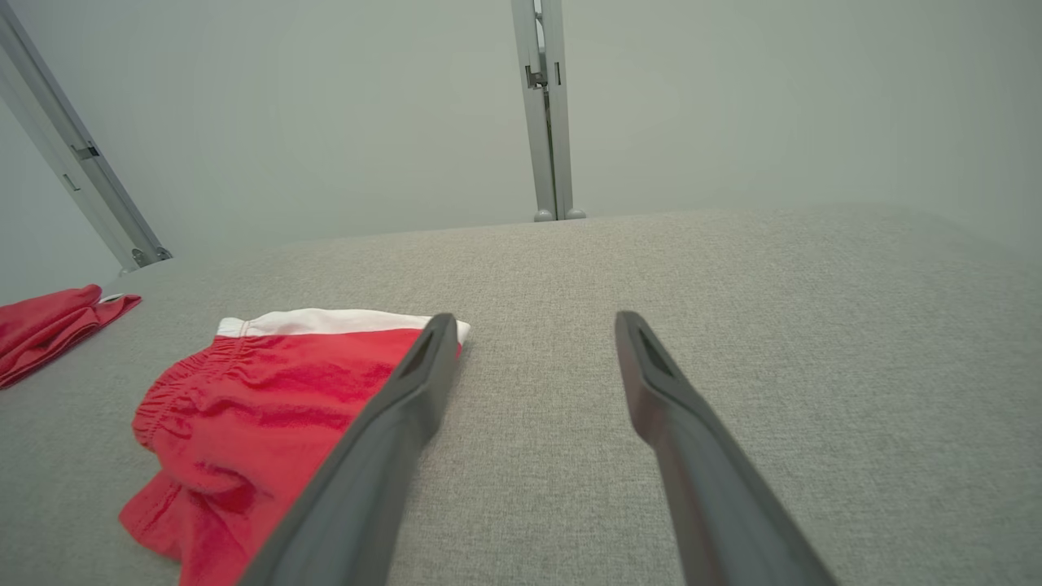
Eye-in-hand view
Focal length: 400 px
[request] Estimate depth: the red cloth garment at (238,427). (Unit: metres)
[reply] 0.198 m
